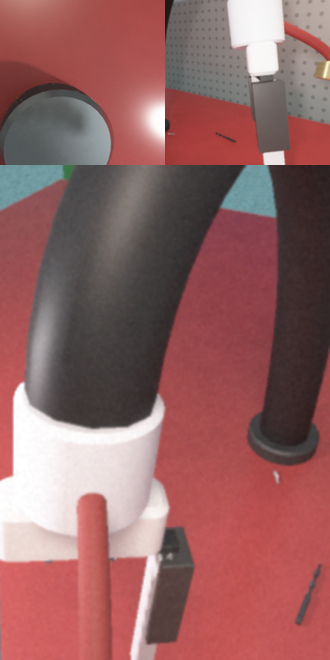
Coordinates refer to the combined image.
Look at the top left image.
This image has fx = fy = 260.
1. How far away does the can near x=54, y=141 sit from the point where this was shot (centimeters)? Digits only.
18.3
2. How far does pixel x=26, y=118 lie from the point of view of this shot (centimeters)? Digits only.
17.5
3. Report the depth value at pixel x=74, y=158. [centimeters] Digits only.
18.9
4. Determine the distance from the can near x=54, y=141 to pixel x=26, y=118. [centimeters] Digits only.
2.6
